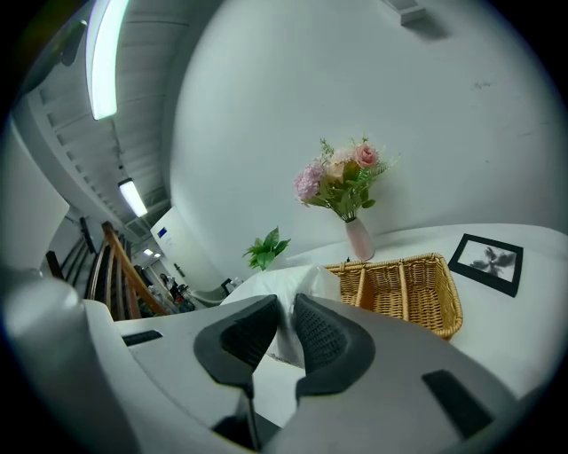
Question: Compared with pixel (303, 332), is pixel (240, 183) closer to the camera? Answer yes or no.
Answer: no

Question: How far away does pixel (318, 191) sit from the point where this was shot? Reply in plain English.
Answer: The depth is 28.4 cm.

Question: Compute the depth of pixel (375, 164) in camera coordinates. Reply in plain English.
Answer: Approximately 20.8 cm.

